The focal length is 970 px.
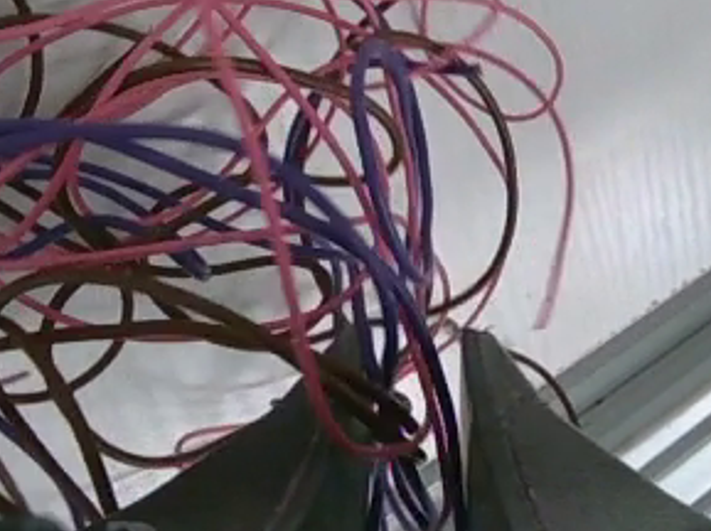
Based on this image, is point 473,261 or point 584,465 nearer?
point 584,465

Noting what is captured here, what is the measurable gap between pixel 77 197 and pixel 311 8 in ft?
0.178

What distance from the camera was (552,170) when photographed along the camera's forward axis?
22.4cm

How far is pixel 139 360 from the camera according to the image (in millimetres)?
186

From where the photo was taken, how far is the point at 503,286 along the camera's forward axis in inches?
9.01

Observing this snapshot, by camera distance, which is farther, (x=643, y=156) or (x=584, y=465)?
(x=643, y=156)

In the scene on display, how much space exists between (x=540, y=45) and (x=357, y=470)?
133 millimetres

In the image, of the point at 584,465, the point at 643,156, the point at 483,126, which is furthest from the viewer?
the point at 643,156

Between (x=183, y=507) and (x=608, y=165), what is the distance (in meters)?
0.176

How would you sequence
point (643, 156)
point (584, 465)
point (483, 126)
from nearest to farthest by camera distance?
1. point (584, 465)
2. point (483, 126)
3. point (643, 156)

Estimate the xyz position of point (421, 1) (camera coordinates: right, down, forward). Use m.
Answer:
(0.012, -0.052, 0.188)

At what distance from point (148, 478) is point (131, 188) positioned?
0.213 feet

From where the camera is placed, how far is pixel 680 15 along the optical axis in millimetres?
228

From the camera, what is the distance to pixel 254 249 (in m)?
0.188

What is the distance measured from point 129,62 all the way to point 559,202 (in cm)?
11.4

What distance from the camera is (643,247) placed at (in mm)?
251

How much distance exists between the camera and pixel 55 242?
0.506ft

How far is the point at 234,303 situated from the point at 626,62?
0.109 m

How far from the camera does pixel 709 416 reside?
0.295 m

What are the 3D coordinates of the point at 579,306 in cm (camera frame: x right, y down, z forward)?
(5.6, 1.1, 24.6)

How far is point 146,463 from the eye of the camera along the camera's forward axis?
0.190 meters

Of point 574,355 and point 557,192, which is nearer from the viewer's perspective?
point 557,192

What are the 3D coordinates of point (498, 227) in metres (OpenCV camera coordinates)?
(0.031, -0.009, 0.221)
